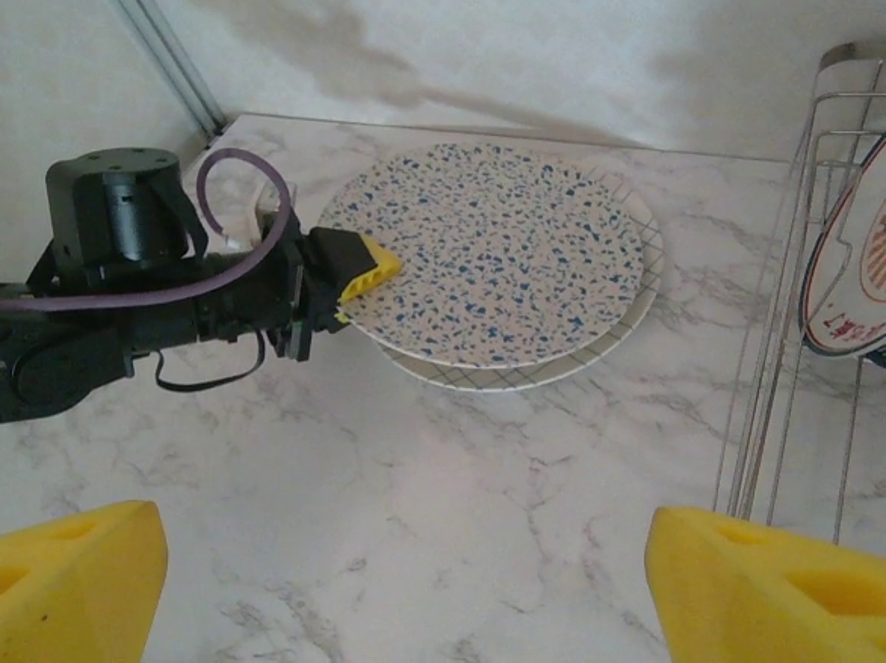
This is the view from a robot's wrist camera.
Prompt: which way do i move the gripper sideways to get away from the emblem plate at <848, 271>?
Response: left

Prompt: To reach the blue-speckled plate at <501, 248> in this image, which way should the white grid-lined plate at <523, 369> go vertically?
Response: up

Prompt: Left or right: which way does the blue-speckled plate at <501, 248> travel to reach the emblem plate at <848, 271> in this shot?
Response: right

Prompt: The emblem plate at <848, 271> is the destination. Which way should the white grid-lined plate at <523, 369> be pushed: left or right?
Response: right

